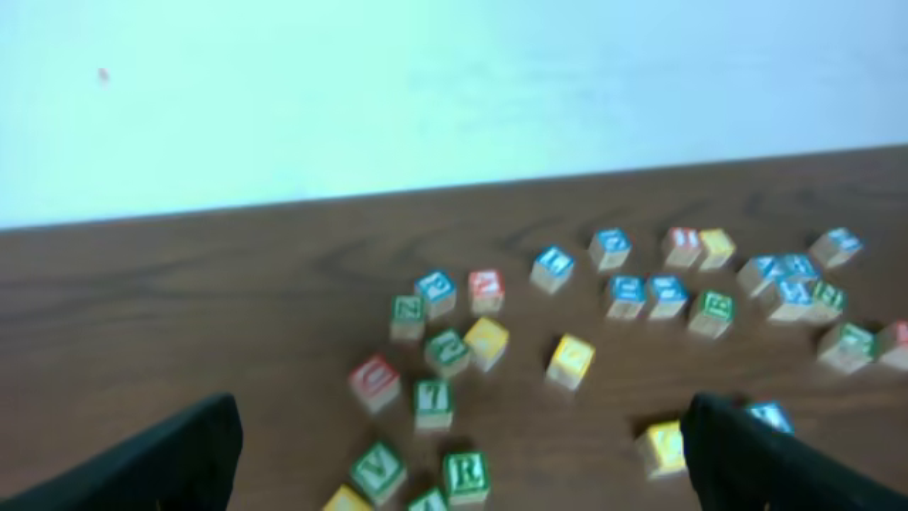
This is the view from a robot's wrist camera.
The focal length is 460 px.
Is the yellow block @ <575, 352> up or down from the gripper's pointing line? down
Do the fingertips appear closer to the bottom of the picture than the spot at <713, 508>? no
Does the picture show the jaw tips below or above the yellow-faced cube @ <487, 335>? below
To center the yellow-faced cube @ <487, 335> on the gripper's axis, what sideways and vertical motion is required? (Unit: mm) 27 to the right, 172 down
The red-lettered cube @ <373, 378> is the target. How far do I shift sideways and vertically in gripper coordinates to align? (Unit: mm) 69 to the left, 186 down
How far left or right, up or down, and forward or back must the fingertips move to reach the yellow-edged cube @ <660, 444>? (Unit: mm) 159 to the right, 217 down, 186 forward
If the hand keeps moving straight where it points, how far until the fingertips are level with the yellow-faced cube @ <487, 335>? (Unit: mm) 268
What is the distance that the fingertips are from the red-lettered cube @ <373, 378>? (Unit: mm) 301
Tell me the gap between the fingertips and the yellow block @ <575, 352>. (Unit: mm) 332
